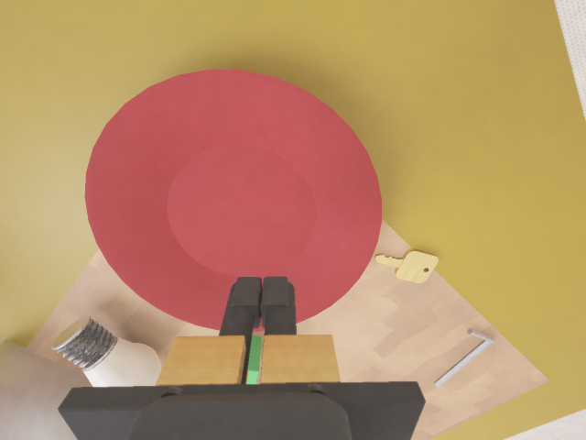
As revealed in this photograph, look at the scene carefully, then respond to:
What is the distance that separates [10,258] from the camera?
0.586 ft

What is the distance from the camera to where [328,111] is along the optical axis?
0.413 ft

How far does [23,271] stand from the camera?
0.184 metres

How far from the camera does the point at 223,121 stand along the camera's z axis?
0.444ft

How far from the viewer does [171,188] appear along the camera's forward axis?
157 mm

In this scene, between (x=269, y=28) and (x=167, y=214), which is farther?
(x=167, y=214)

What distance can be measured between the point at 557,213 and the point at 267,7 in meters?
0.215

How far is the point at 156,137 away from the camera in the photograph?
135 mm

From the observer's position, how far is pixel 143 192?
0.495 ft

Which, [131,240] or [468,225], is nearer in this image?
[131,240]

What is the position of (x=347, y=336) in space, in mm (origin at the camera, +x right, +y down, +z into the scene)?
(45, 97, 226)

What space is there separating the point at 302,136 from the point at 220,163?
4.8 centimetres

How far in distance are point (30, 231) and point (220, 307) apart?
127 mm

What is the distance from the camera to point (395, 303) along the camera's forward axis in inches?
8.32

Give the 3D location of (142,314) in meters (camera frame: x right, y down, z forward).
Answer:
(-0.113, 0.071, 0.205)

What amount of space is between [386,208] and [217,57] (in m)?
0.127

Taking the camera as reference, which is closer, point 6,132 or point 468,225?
point 6,132

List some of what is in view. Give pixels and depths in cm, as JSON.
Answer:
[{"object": "hex key", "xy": [467, 357], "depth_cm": 24.1}, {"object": "bulb", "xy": [107, 356], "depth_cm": 18.4}, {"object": "plate", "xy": [232, 194], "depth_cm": 16.0}, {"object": "bin", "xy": [33, 395], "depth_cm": 20.4}]
